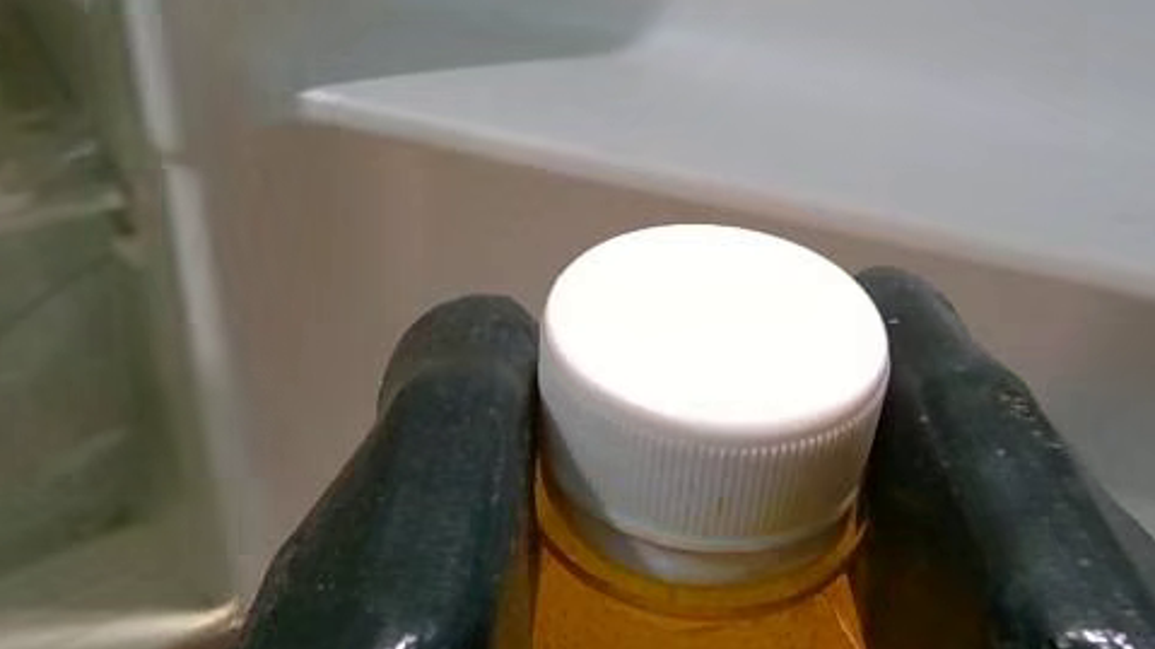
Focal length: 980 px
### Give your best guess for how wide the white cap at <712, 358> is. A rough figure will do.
1 in

